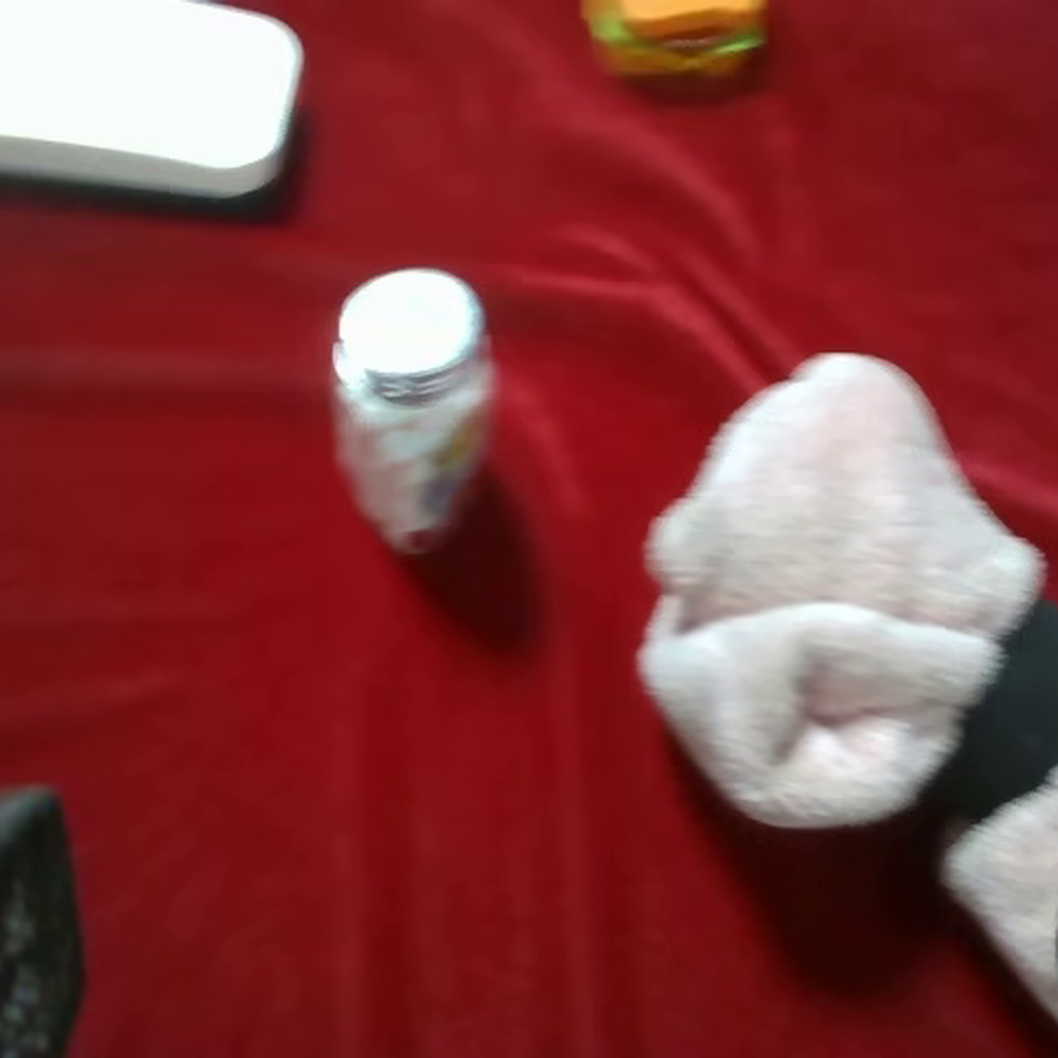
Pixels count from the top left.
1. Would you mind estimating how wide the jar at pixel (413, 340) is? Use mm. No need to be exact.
About 38 mm
